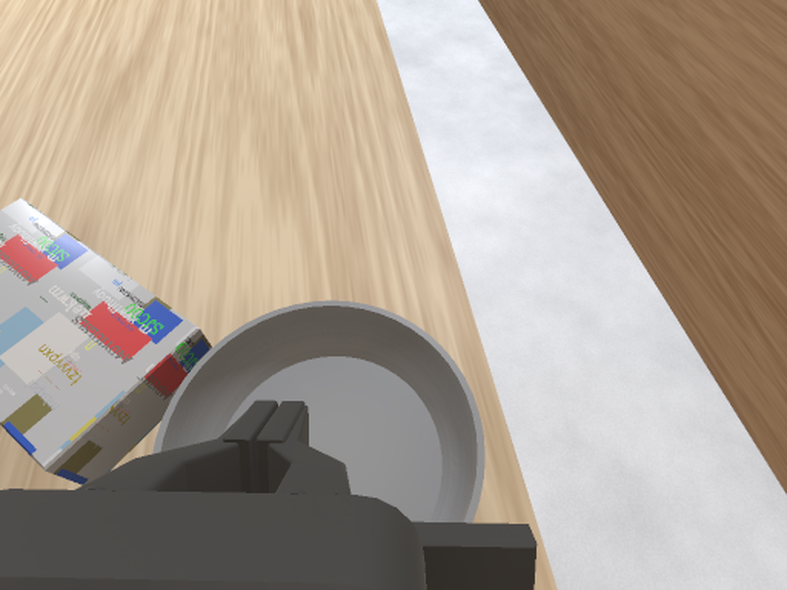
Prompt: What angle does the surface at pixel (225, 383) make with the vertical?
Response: around 20 degrees

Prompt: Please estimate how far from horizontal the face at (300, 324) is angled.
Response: around 81 degrees

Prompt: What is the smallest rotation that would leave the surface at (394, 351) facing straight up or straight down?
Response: around 66 degrees

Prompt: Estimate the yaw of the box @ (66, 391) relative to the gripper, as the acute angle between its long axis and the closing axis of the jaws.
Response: around 34 degrees

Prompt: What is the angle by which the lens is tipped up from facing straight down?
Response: around 34 degrees

